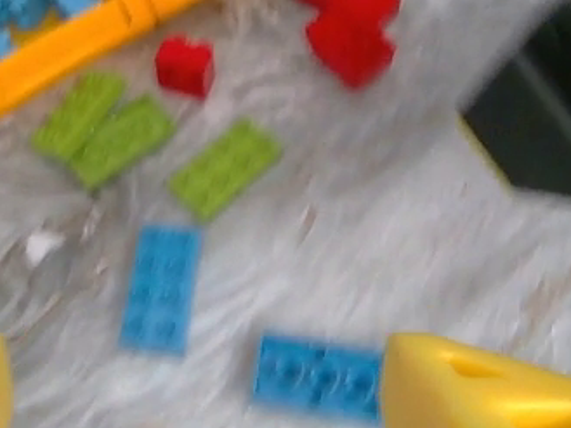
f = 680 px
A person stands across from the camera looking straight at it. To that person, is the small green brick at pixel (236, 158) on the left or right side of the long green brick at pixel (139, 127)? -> left
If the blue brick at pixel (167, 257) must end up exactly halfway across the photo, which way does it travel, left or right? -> right
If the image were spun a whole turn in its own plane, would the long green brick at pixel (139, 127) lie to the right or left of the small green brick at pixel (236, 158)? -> left
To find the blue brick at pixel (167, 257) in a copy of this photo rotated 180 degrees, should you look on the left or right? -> right
